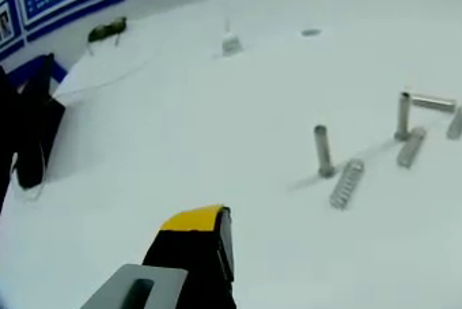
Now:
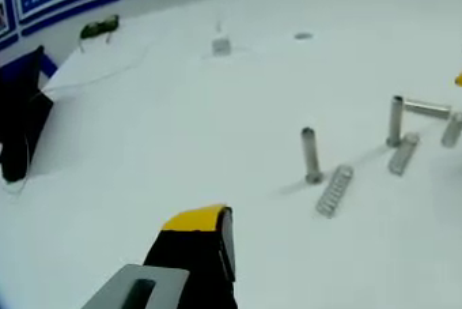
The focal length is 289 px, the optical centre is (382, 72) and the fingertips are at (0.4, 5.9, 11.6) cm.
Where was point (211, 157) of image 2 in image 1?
[224, 155]
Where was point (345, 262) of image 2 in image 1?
[357, 251]
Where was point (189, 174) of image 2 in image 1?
[202, 173]
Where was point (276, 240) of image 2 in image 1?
[291, 232]
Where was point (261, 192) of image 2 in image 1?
[273, 187]
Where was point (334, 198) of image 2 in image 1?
[346, 191]
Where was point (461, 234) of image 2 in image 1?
out of view
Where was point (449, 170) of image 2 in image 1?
[455, 163]
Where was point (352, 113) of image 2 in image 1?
[361, 109]
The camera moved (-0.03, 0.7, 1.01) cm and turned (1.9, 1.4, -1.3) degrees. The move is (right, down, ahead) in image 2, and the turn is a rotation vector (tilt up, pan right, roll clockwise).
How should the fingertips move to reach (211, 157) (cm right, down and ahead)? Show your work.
Match in image 1: (224, 155)
Lens distortion: too large to triangulate
Estimated depth ≈ 26.2 cm
Right of the camera ≈ -18.5 cm
Down from the camera ≈ 9.1 cm
Offset = (right, down, depth) − fingertips = (-18.5, 9.1, 26.2) − (0.4, 5.9, 11.6) = (-18.9, 3.2, 14.6) cm
Would the fingertips close on that exact spot? no
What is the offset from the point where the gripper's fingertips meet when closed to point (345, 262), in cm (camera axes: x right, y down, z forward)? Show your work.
Match in image 1: (357, 251)
Lens distortion: too large to triangulate
Estimated depth ≈ 18.2 cm
Right of the camera ≈ -2.8 cm
Down from the camera ≈ 14.3 cm
Offset = (right, down, depth) − fingertips = (-2.8, 14.3, 18.2) − (0.4, 5.9, 11.6) = (-3.2, 8.4, 6.6) cm
Would the fingertips close on that exact spot? no
